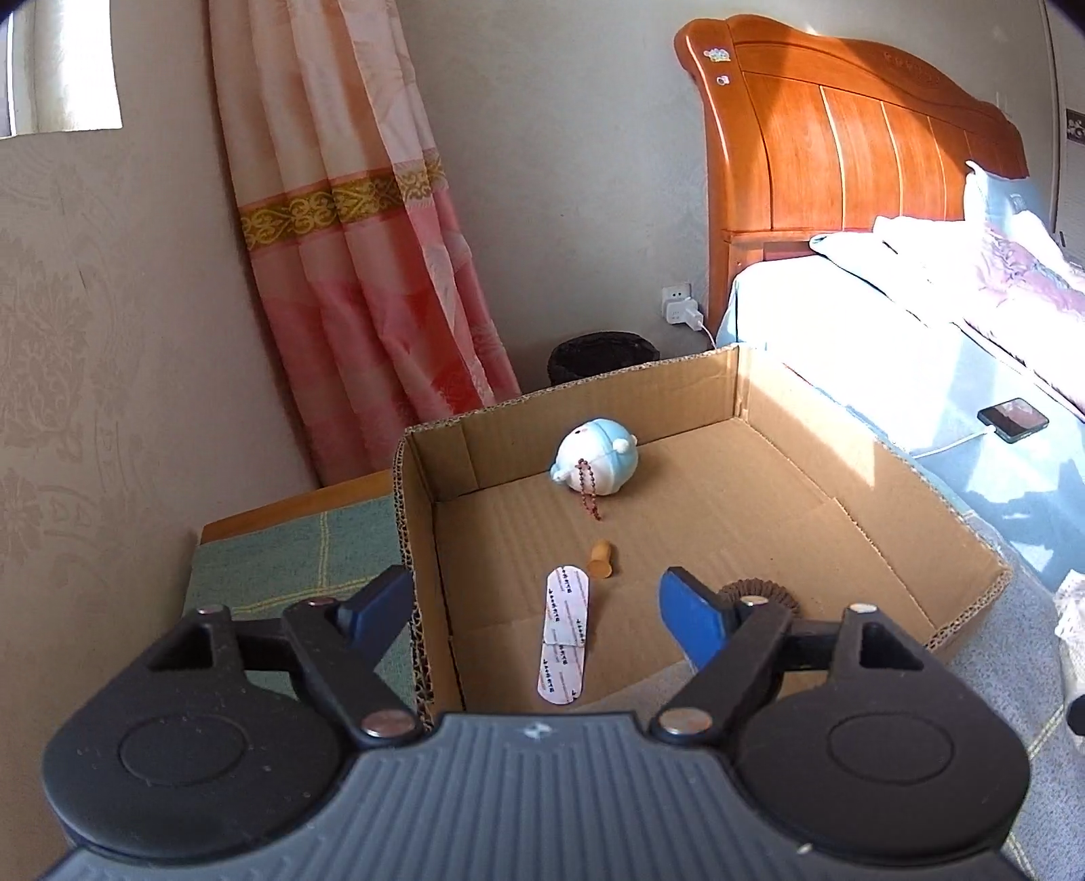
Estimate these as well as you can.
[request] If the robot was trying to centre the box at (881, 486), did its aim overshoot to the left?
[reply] yes
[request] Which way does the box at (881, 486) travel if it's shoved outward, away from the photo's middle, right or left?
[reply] right
